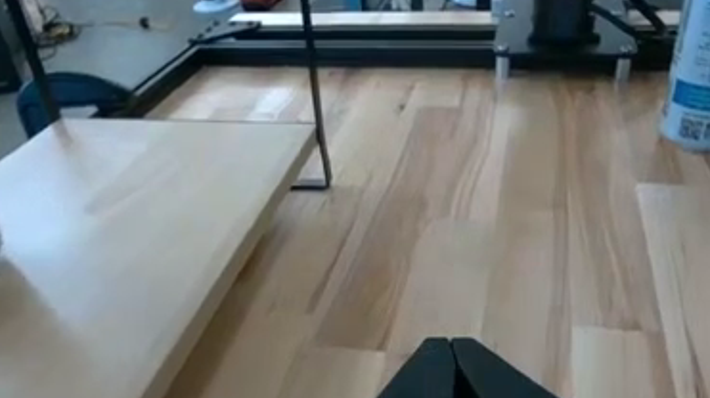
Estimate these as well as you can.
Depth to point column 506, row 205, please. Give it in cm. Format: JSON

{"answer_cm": 39.3}

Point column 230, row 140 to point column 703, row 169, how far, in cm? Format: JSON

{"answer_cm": 31.5}

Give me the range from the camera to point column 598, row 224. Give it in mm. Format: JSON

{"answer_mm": 366}

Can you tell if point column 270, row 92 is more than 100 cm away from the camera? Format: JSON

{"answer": false}

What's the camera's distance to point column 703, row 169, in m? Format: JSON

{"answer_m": 0.408}

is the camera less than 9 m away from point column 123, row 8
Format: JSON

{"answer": true}

